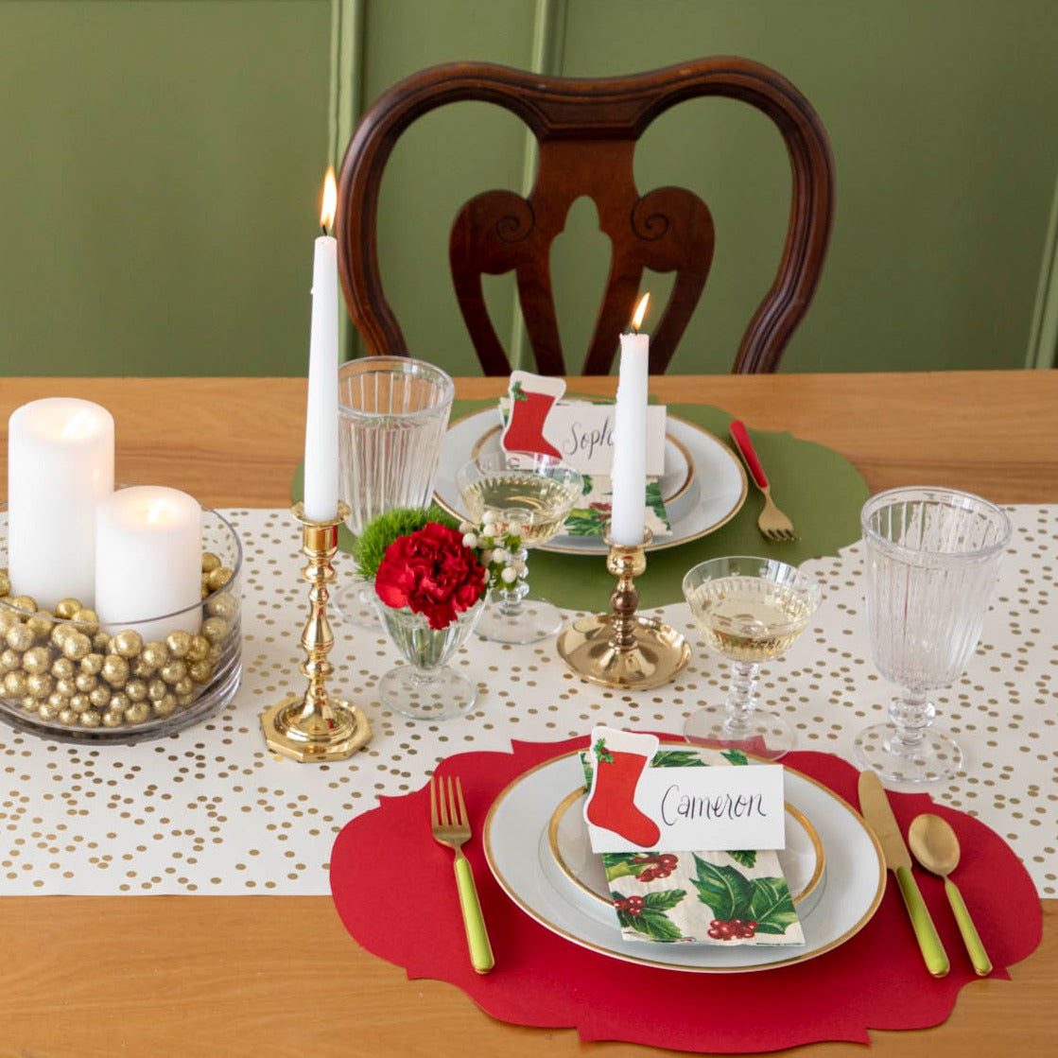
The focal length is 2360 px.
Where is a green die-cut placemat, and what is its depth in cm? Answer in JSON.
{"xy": [794, 490], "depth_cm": 200.3}
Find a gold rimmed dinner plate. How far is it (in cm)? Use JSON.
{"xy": [600, 924], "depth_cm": 147.7}
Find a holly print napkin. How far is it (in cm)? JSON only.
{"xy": [701, 885], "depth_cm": 149.7}
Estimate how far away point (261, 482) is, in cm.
197.6
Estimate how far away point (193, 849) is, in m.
1.551
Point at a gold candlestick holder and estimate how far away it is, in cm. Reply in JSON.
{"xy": [317, 705], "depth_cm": 165.9}
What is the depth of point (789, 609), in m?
1.700
